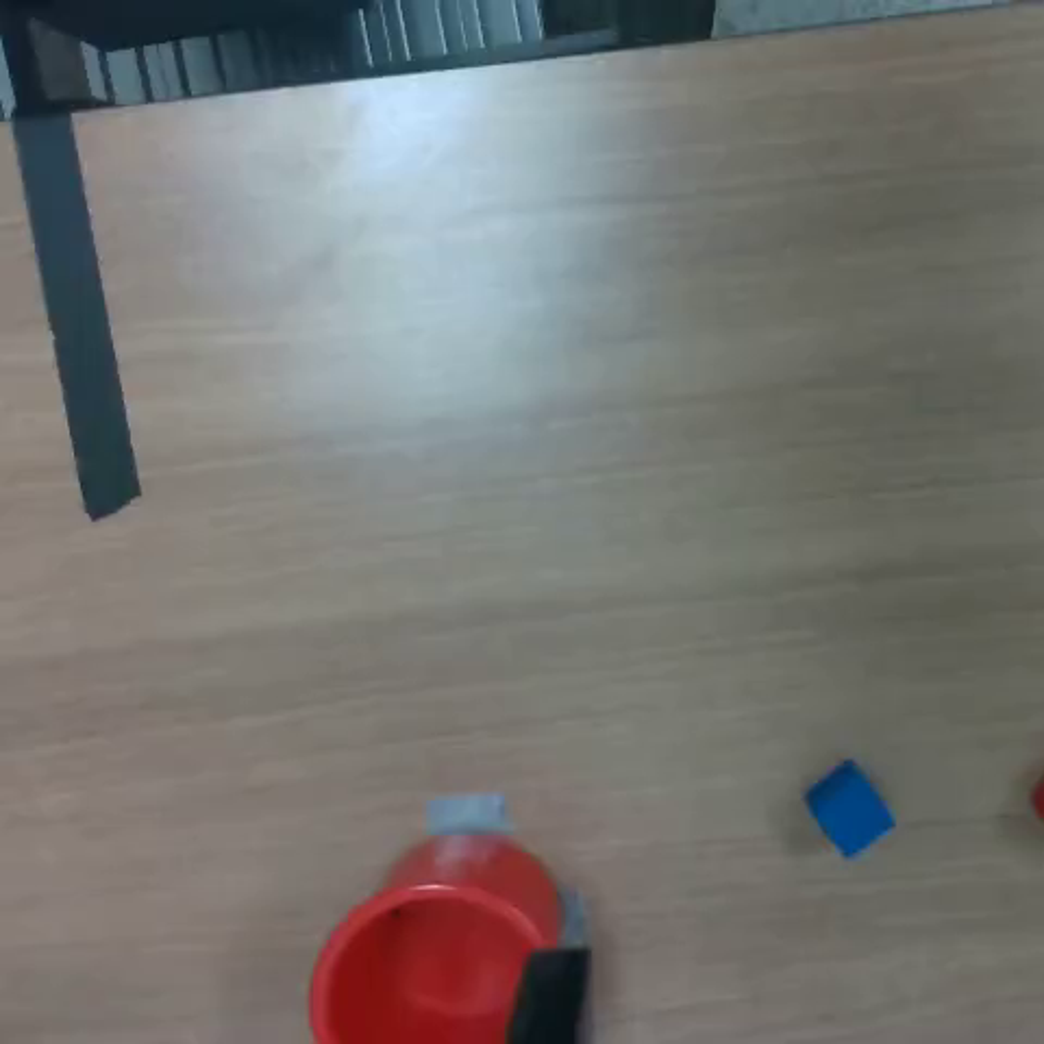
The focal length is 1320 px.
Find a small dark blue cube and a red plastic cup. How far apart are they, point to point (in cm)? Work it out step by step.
Small dark blue cube: at (849, 805), depth ≈ 53.8 cm
Red plastic cup: at (423, 966), depth ≈ 56.4 cm
Offset in the image plane ≈ 19.1 cm
Depth offset = 56.4 - 53.8 = 2.6 cm
Straight-line distance = sqrt(offset in the image plane^2 + depth offset^2) = sqrt(19.1^2 + 2.6^2) = 19.3 cm
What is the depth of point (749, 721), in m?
0.559
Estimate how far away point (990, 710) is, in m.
0.560
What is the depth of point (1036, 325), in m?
0.537
